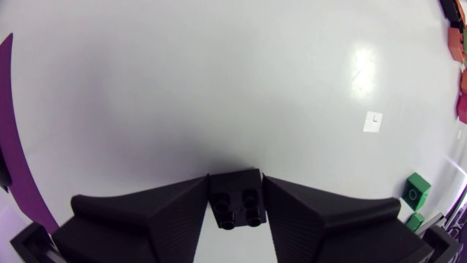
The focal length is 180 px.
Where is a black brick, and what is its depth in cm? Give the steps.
Location: (239, 202)
Opposite edges: (209, 203), (262, 196)
Size in pixels = sqrt((262 - 209)^2 + (203 - 196)^2) = 53 px
Physical size ≈ 3.1 cm
Depth = focal length * physical size / size in pixels = 180 * 3.1 / 53 = 10.5 cm
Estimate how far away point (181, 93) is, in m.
0.10
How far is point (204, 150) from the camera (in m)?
0.11
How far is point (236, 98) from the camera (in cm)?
9.9
